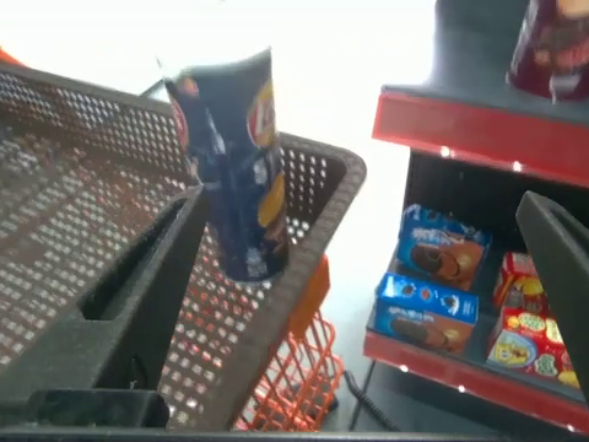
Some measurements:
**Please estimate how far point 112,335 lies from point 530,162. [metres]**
0.280 metres

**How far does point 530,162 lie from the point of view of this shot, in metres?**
0.265 metres

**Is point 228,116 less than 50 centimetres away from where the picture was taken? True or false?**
true

